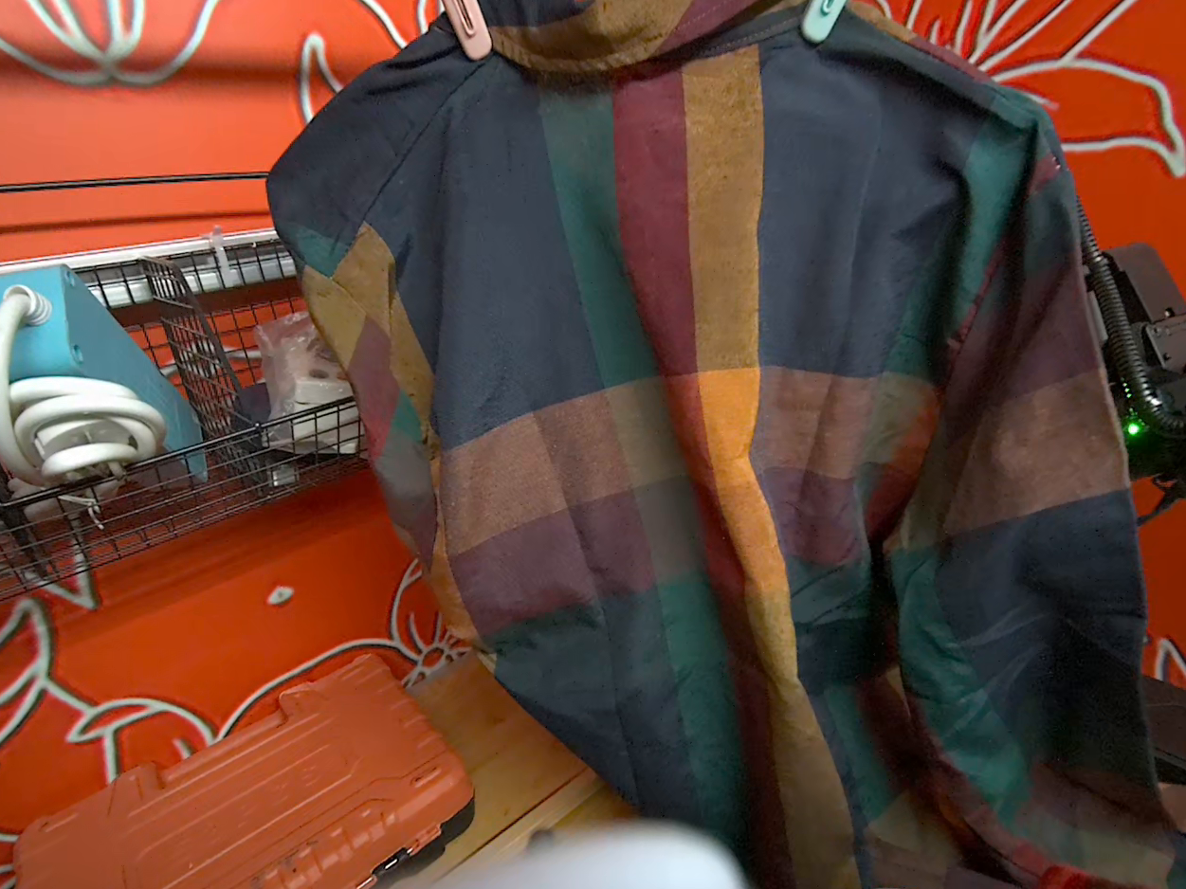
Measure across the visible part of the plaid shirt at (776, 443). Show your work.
Physical size ~ 35.1 cm
Edge pixels: (398, 527), (1102, 372)
Size in the image = sqrt((1102 - 398)**2 + (527 - 372)**2) = 721 px
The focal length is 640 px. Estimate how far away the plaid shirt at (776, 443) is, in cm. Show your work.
Depth = focal length * physical size / size in the image = 640 * 35.1 / 721 = 31.2 cm
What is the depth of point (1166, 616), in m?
0.588
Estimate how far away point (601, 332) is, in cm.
33.3
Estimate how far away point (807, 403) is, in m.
0.339
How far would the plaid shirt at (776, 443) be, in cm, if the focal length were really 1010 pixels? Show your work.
Depth = focal length * physical size / size in the image = 1010 * 35.1 / 721 = 49.2 cm
